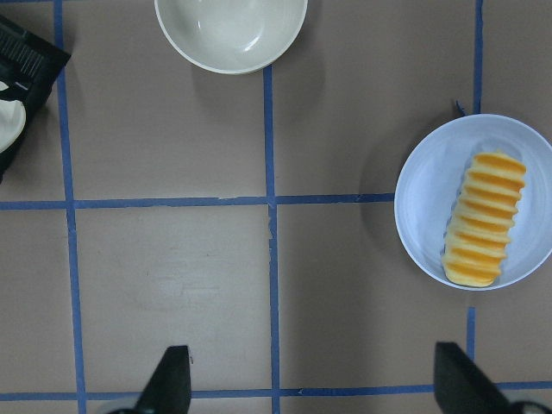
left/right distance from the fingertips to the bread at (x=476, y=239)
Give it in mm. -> 202 to the right
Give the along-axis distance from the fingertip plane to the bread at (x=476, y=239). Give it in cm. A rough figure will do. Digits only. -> 28
